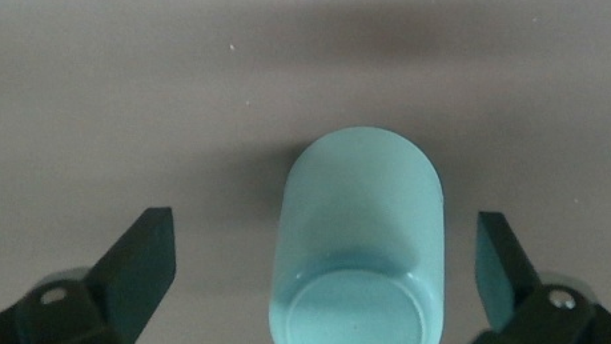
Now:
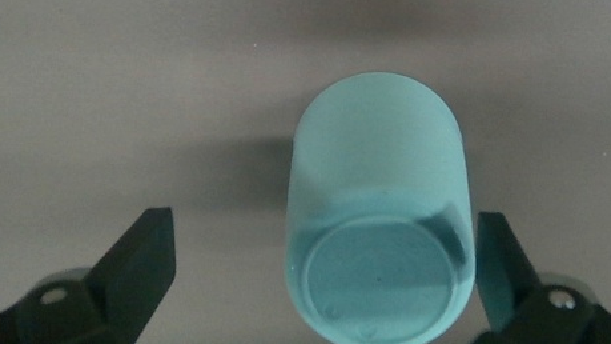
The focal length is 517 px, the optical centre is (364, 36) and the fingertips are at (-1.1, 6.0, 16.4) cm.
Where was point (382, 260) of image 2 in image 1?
[358, 310]
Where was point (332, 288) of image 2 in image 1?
[312, 335]
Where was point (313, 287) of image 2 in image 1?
[295, 334]
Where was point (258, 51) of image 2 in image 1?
[256, 83]
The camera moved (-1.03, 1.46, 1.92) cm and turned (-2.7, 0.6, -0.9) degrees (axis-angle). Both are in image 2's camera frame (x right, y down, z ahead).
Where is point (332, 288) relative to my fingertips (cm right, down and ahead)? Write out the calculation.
Same point in image 1: (312, 335)
Lens distortion: small
With the camera's turn undone = (312, 335) rotated by (2.7, -0.6, 0.9) degrees = (304, 303)
Shift in x = 304 - 332 = -28 px
Pixels from centre = 304 - 364 = -60 px
Depth = (focal length · move right - pixels from centre · move ahead) / shift = (517 · (-1.03) - (-60) · 1.92) / (-28) = (-532.51 - (-115.2)) / (-28) = -417.31 / (-28) = 14.9 cm
Right of the camera = (x - centre x) · depth / focal length = (332 - 364) · 14.9 / 517 = -0.9 cm
Down from the camera = (y - centre y) · depth / focal length = (288 - 36) · 14.9 / 517 = 7.3 cm
Offset = (right, down, depth) - fingertips = (-0.9, 7.3, 14.9) - (-1.1, 6.0, 16.4) = (0.2, 1.3, -1.5) cm
Between the fingers? maybe
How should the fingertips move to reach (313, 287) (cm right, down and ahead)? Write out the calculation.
Same point in image 1: (295, 334)
Lens distortion: small
With the camera's turn undone = (295, 334) rotated by (2.7, -0.6, 0.9) degrees = (287, 302)
Shift in x = 287 - 313 = -26 px
Pixels from centre = 287 - 364 = -77 px
Depth = (focal length · move right - pixels from centre · move ahead) / shift = (517 · (-1.03) - (-77) · 1.92) / (-26) = (-532.51 - (-147.84)) / (-26) = -384.67 / (-26) = 14.8 cm
Right of the camera = (x - centre x) · depth / focal length = (313 - 364) · 14.8 / 517 = -1.5 cm
Down from the camera = (y - centre y) · depth / focal length = (287 - 36) · 14.8 / 517 = 7.2 cm
Offset = (right, down, depth) - fingertips = (-1.5, 7.2, 14.8) - (-1.1, 6.0, 16.4) = (-0.4, 1.2, -1.6) cm
Between the fingers? maybe
